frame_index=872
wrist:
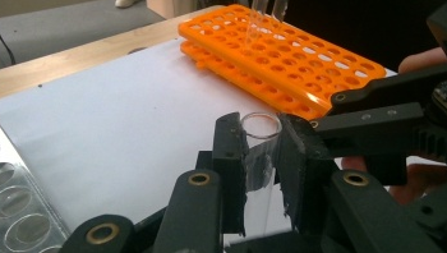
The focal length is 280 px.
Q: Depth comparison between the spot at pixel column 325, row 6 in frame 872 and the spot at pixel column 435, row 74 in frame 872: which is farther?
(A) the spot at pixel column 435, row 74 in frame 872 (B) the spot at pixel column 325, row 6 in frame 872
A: B
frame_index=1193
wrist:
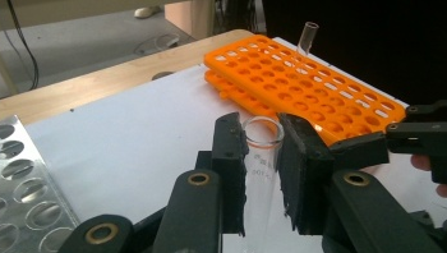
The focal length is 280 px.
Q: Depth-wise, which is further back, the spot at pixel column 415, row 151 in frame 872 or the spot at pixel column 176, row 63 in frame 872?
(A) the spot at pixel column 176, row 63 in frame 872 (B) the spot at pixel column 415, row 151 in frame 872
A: A
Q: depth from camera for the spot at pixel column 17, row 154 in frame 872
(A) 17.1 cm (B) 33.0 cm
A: A
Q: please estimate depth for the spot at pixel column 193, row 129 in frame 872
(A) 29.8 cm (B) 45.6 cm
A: A
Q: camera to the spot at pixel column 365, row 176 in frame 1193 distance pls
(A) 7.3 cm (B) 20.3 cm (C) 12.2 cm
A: A
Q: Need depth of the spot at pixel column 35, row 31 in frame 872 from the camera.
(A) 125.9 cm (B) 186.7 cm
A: B
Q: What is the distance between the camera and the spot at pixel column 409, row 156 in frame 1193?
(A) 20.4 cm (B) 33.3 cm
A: B
